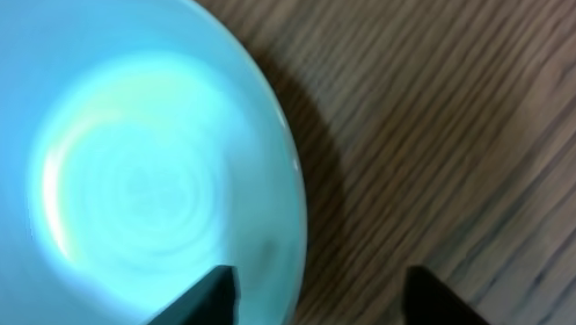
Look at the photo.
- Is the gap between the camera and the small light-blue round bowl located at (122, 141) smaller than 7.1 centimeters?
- No
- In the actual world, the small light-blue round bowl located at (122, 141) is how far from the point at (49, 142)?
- 2.4 centimeters
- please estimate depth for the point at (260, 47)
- 13.1 centimeters
